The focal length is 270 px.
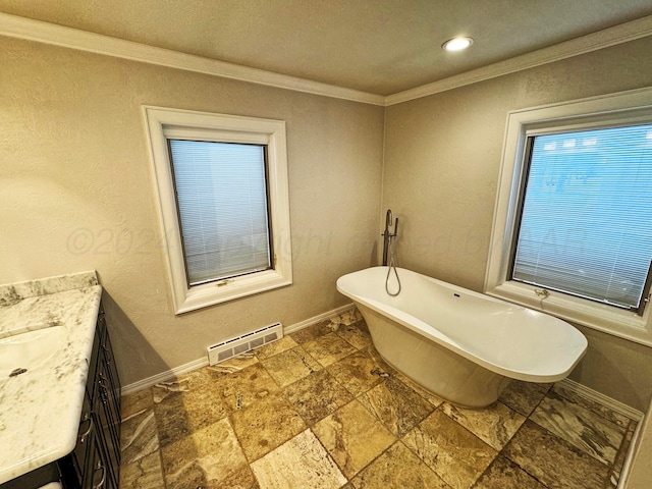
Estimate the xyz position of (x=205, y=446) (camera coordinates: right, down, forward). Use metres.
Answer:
(-0.73, 1.22, 1.60)

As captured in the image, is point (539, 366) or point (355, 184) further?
point (355, 184)

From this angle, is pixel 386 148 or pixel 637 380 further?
pixel 386 148

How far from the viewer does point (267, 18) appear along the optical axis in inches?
55.2

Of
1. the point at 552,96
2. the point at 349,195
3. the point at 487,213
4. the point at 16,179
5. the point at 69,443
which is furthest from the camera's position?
the point at 349,195

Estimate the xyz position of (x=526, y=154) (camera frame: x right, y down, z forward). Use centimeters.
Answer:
(156, -70, 208)

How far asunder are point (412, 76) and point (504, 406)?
263 centimetres

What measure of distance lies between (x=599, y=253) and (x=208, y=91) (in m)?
2.99

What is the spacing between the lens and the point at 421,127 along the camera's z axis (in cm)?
261

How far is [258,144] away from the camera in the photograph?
7.50 feet

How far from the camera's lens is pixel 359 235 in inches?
121

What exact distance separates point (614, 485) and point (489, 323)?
1.01m

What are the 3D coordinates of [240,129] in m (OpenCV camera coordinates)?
(-0.67, -0.90, 2.10)

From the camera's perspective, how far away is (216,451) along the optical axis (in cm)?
157

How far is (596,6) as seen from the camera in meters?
1.32

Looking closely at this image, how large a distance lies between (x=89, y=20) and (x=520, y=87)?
107 inches

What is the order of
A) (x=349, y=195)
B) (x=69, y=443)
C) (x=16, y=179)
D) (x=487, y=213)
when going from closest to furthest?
(x=69, y=443) → (x=16, y=179) → (x=487, y=213) → (x=349, y=195)

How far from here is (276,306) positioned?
8.53ft

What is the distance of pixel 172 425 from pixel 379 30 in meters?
2.75

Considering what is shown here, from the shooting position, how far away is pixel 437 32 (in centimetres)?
155

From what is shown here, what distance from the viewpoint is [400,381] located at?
6.81 feet

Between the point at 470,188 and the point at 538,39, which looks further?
the point at 470,188

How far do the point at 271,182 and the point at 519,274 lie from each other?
2290mm
